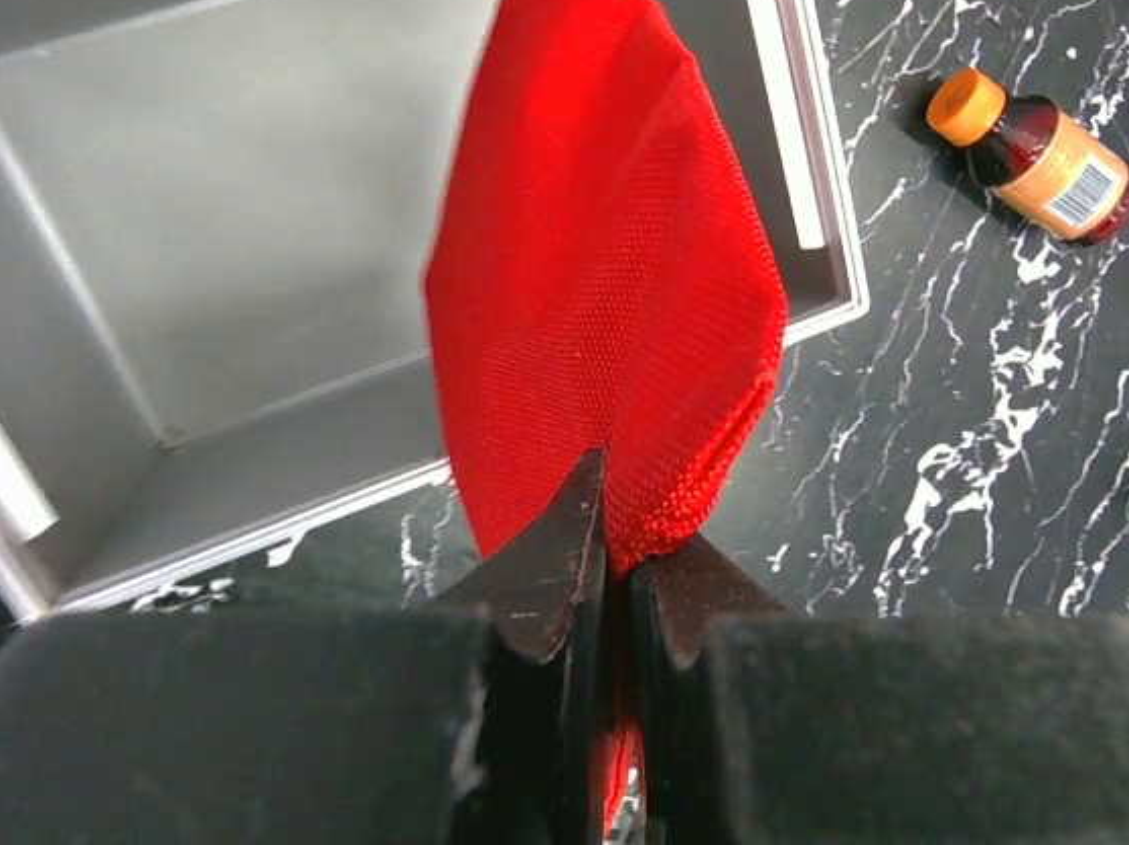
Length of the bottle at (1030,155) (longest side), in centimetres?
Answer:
10.2
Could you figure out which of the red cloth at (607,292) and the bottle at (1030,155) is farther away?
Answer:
bottle
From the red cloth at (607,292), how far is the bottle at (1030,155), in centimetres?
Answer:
27.0
